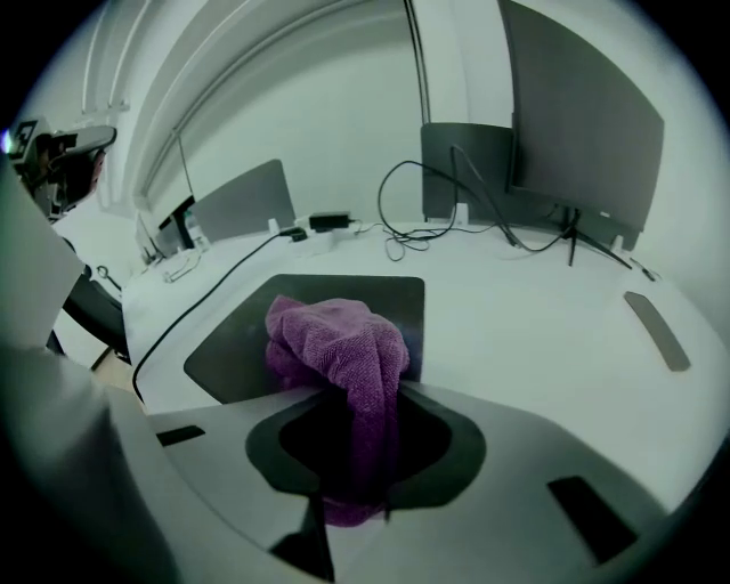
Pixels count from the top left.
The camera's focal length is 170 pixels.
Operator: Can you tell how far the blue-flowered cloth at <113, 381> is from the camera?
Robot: no blue-flowered cloth in this image
